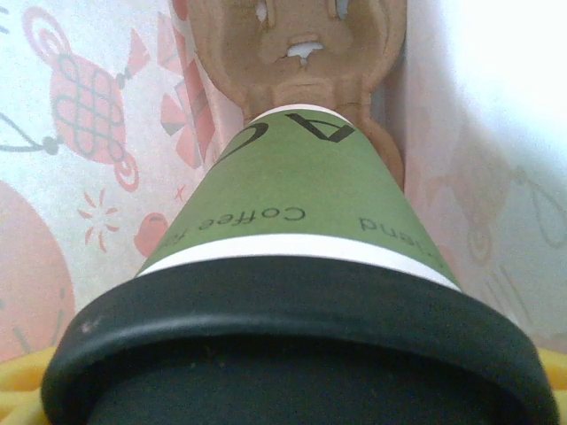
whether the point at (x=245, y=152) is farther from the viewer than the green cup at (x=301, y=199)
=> Yes.
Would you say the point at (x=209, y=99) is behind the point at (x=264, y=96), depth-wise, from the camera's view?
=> Yes.
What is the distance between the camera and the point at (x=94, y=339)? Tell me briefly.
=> Estimated at 47 mm.
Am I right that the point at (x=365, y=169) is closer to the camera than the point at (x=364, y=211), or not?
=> No.
